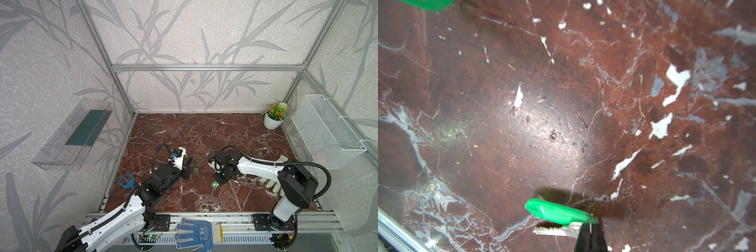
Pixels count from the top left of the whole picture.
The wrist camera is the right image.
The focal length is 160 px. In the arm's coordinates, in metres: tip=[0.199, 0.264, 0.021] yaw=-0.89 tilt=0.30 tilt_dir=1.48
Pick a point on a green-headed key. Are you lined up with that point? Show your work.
Green-headed key: pixel (557, 213)
Spot straight below the gripper: (591, 214)
Offset right in the picture ≈ -0.022 m
Offset up in the picture ≈ 0.003 m
Picture right, in the arm's axes = (cos(yaw), sin(yaw)) = (cos(-0.89), sin(-0.89)) = (0.629, -0.777)
Picture up, in the arm's axes = (-sin(yaw), cos(yaw)) = (0.777, 0.629)
Move = offset right * picture right + offset up * picture up = -0.022 * (0.629, -0.777) + 0.003 * (0.777, 0.629) = (-0.012, 0.019) m
New position = tip + move = (0.199, 0.264) + (-0.012, 0.019) = (0.187, 0.283) m
Length of the move = sqrt((-0.012)^2 + 0.019^2) = 0.022 m
Lined up (within 0.02 m)? 0.022 >= 0.02, so no
